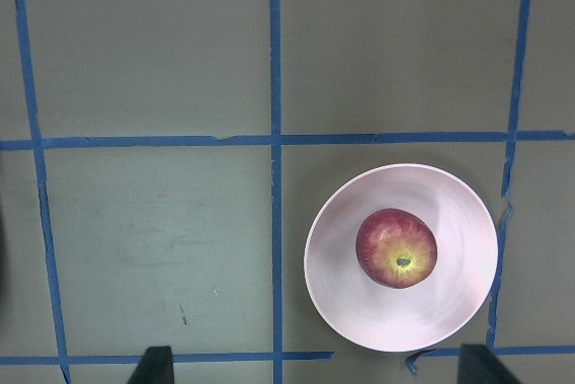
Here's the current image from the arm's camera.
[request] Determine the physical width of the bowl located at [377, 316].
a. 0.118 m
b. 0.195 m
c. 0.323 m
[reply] b
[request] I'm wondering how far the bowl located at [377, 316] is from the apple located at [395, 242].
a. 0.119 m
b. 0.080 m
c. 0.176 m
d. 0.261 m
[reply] a
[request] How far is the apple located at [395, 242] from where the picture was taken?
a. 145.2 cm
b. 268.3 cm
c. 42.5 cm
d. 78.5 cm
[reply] c
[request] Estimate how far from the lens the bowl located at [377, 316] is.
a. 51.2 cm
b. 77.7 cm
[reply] a
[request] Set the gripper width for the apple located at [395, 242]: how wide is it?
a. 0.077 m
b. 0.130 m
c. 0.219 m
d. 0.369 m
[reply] a
